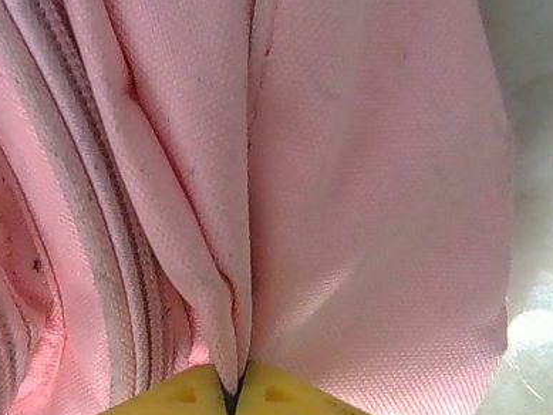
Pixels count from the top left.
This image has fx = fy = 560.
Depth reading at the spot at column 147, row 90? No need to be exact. Roughly 3in
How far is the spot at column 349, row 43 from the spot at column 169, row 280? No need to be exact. Roughly 2in
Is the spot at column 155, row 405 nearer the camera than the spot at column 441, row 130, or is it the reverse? The spot at column 155, row 405
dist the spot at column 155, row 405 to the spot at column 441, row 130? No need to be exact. Roughly 3in
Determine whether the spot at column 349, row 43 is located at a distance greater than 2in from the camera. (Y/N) Y
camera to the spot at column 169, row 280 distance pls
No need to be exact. Roughly 4in
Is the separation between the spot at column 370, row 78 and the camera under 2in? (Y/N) N
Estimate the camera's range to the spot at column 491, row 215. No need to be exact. Roughly 4in
